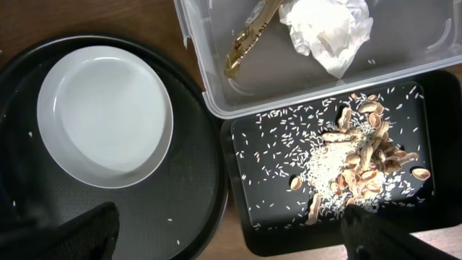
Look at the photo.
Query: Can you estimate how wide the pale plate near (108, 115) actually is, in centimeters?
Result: 18.3
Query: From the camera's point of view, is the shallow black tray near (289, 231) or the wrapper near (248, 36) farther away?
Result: shallow black tray
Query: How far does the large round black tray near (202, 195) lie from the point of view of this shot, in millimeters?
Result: 331
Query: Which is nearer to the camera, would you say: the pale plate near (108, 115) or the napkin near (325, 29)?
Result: napkin
